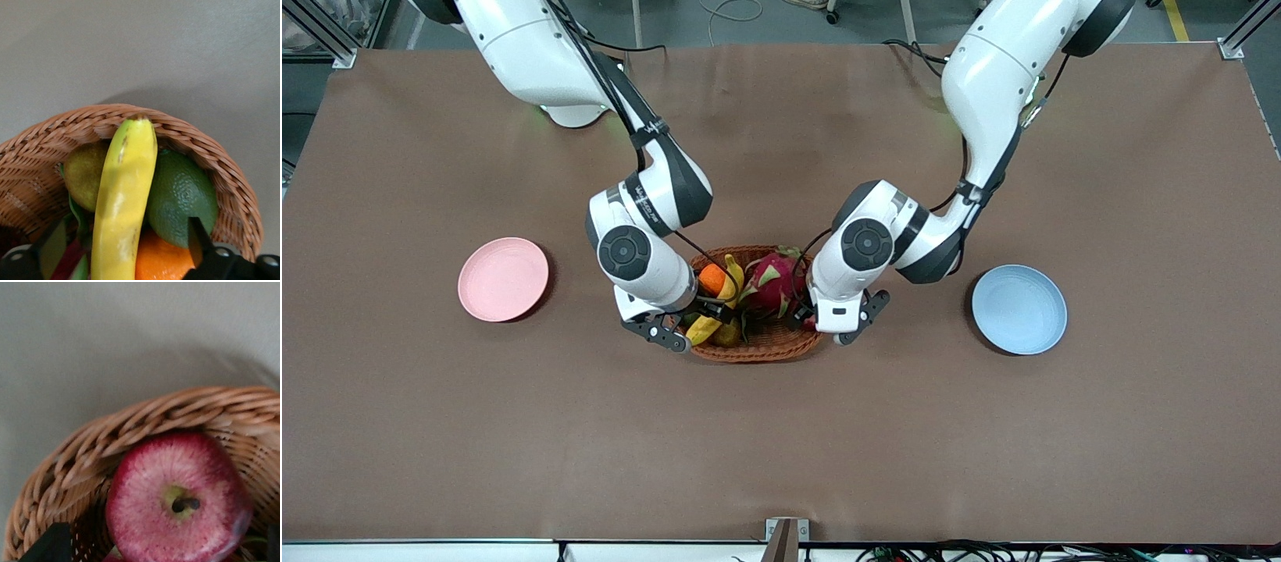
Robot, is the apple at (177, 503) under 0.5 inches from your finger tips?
no
